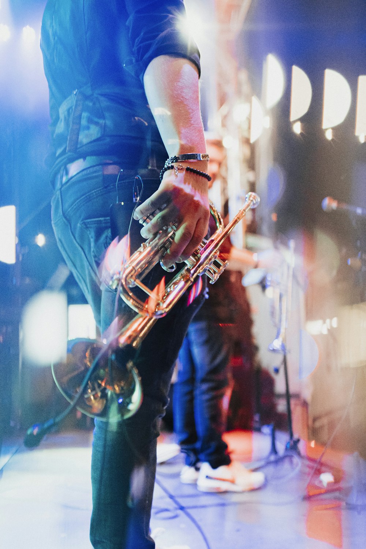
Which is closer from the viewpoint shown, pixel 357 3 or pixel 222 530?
pixel 222 530

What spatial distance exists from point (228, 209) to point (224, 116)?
54 centimetres

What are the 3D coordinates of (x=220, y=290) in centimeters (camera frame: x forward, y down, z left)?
(182, 7, -17)

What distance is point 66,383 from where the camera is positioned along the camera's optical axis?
0.58 meters

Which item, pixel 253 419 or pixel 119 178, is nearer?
pixel 119 178

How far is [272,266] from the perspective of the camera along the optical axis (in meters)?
2.08

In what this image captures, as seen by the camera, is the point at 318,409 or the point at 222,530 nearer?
the point at 222,530

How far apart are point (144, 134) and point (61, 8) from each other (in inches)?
10.7

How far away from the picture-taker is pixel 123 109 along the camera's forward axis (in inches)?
26.7

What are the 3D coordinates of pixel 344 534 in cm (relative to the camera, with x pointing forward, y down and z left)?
(106, 67, -41)

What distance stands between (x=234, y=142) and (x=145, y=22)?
6.02 feet

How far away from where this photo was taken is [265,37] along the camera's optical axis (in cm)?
215

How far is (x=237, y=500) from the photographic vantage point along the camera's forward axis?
1.29 m

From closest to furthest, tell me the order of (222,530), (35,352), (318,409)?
(222,530) < (35,352) < (318,409)

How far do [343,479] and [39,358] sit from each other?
4.23 ft

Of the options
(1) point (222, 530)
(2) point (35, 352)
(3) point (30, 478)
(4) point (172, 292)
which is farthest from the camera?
(2) point (35, 352)

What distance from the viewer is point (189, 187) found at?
0.58 m

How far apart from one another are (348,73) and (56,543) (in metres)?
2.30

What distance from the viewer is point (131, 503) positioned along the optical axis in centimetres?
63

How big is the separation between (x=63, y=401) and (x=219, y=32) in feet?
6.28

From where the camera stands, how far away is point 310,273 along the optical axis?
223cm

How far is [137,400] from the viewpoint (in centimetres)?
57

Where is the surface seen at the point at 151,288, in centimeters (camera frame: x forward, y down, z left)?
(65, 2, 5)
